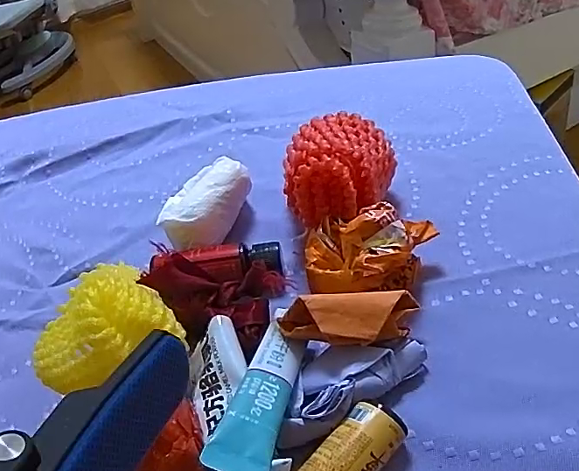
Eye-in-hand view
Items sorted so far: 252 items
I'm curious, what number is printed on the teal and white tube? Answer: The tube has the number 1200 printed on it.
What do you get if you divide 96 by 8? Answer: It comes to 12
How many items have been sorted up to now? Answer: So far, 252 items have been sorted.
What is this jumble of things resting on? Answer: A table with a purple cloth
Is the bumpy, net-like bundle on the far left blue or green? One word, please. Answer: Yellow
Can you tell how far the yellow can at (343, 465) is from the camera, in m? Roughly is fine. Answer: Approximately 0.18 meters.
